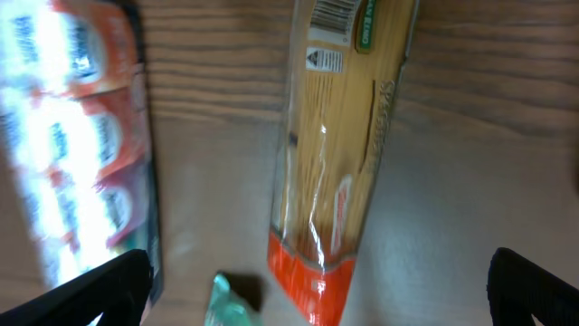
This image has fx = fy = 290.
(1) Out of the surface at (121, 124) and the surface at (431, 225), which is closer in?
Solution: The nearer one is the surface at (121, 124).
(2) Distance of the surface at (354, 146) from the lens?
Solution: Depth: 6.6 in.
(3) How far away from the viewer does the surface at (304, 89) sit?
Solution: 6.3 in.
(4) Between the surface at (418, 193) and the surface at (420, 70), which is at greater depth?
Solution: That would be the surface at (418, 193).
